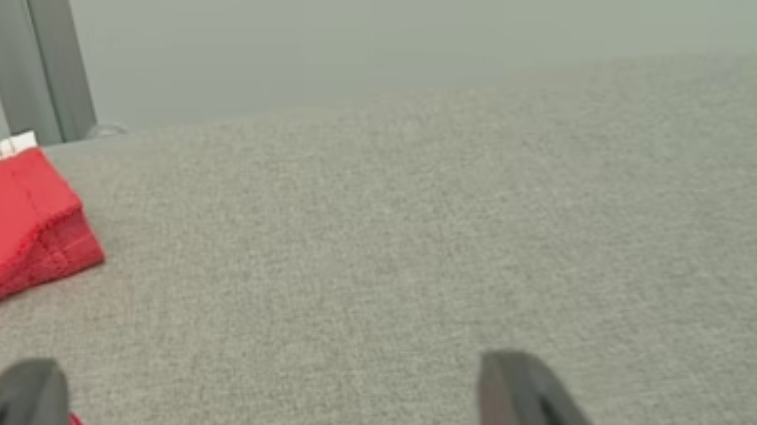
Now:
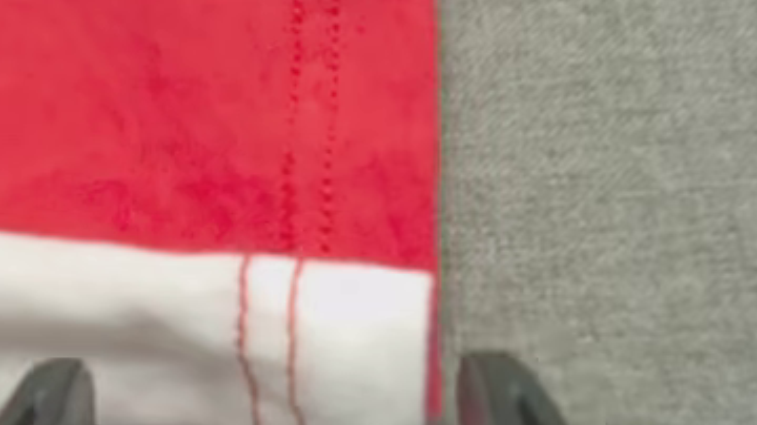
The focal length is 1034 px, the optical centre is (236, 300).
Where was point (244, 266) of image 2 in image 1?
out of view
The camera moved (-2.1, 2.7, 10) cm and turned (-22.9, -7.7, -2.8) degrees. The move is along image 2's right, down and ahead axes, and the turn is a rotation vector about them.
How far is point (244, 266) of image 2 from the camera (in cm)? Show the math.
Same point in image 1: out of view, so can't triangulate
Depth by eye ~ 10.1 cm
